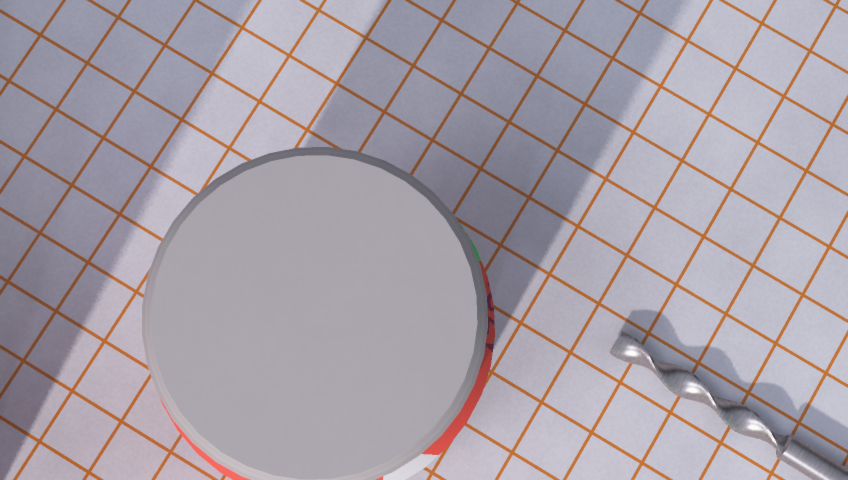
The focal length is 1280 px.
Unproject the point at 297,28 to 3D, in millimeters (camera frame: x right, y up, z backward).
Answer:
(-33, 56, -336)

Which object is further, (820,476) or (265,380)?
(820,476)

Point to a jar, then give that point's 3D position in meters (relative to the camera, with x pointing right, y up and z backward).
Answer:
(318, 320), at (-0.018, -0.014, -0.222)

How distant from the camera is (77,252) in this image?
0.325m

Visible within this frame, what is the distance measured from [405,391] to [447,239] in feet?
0.090

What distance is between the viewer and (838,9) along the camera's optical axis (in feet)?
1.118

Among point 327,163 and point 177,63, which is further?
point 177,63

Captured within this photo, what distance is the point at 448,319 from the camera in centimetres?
22.2

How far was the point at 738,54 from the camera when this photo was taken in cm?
33.8

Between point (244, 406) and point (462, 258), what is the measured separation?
0.045 metres

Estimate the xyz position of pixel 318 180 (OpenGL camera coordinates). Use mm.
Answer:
(-19, 10, -226)

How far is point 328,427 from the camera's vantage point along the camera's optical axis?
0.219 m

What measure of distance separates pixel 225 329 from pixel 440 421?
4.0 cm

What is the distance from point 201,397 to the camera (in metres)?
0.219

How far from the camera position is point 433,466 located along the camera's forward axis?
1.046 feet

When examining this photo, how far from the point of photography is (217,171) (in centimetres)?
33.0

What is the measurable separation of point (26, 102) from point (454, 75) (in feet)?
0.365
